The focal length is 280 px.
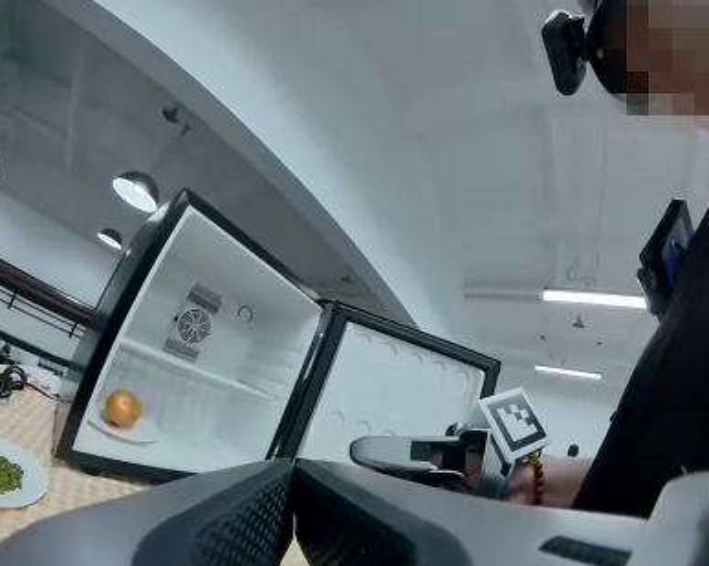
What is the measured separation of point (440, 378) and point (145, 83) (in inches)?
135.56

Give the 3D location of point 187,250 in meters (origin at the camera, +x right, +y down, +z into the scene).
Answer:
(-0.335, -0.077, 0.500)

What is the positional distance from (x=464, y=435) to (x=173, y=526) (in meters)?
0.254

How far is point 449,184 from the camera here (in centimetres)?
306.7

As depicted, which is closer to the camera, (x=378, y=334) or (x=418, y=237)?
(x=378, y=334)

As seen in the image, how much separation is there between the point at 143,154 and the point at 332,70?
2.649 metres

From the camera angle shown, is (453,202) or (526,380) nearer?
(453,202)

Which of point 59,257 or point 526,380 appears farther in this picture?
point 526,380

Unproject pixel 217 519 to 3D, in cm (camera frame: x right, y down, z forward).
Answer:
(-3.2, 5.9, 4.8)

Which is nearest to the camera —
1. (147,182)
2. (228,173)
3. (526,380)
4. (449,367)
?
(449,367)

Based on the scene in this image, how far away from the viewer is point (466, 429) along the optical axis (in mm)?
236

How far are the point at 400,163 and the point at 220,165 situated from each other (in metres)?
2.017

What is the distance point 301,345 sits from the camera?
0.618m

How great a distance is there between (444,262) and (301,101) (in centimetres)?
260.4

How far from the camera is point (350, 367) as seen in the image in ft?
1.924

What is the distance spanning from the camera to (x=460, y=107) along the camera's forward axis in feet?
7.728

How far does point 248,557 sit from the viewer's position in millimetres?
56

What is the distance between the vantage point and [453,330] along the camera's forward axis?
13.378 ft

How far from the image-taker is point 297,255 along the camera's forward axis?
13.822 ft

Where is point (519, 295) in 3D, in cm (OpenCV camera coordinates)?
(248.6, 14.0, 405.5)

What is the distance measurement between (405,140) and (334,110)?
1.050 m

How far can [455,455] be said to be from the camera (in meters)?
0.225

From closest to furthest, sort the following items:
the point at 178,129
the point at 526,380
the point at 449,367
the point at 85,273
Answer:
the point at 449,367 → the point at 178,129 → the point at 85,273 → the point at 526,380
